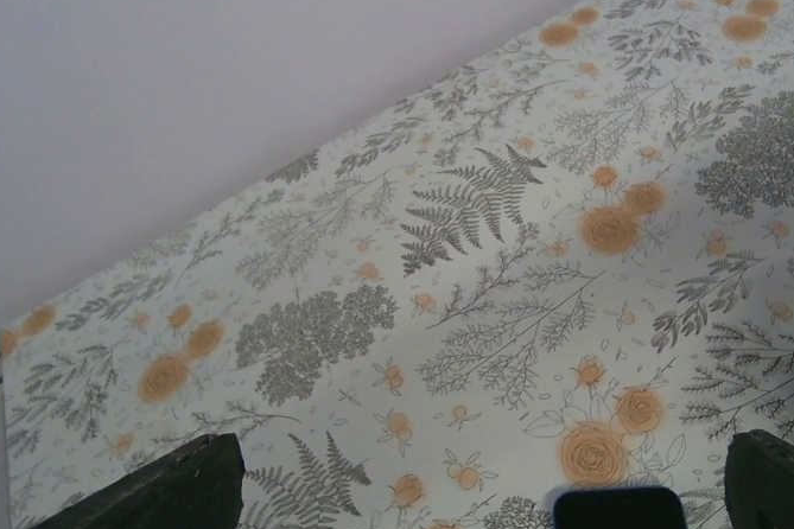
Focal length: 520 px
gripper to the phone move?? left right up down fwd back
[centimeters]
7.9 to the right; 17.0 down; 12.5 forward

